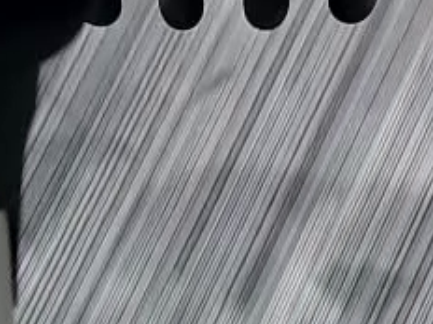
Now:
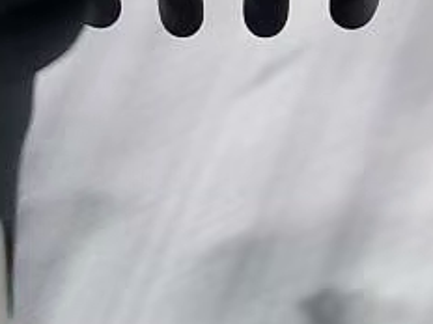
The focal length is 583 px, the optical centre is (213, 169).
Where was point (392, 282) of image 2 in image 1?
[325, 257]
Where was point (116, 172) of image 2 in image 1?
[99, 142]
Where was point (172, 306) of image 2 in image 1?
[139, 261]
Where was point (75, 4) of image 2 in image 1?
on the gripper
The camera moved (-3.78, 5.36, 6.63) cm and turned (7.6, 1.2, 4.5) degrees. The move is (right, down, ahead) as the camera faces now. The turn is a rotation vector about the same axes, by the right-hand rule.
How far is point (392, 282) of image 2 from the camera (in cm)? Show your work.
Same point in image 1: (325, 257)
Lens distortion: small
Without the rotation = (325, 257) rotated by (-7.6, -1.2, -4.5) degrees = (325, 329)
Disparity in x = 325 − 392 = -67 px
Pixels from centre = 325 − 213 = 112 px
Depth = (focal length × move right − pixels from centre × move ahead) / disparity = (583 × (-3.78) − 112 × 6.63) / (-67) = (-2203.74 − 742.56) / (-67) = -2946.3 / (-67) = 44.0 cm
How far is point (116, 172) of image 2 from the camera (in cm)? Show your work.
Same point in image 1: (99, 142)
Lens distortion: small
Without the rotation = (99, 142) rotated by (-7.6, -1.2, -4.5) degrees = (87, 229)
Disparity in y = 229 − 172 = 57 px
Pixels from centre = 229 − 169 = 60 px
Depth = (focal length × move down − pixels from centre × move ahead) / disparity = (583 × 5.36 − 60 × 6.63) / 57 = (3124.88 − 397.8) / 57 = 2727.08 / 57 = 47.8 cm
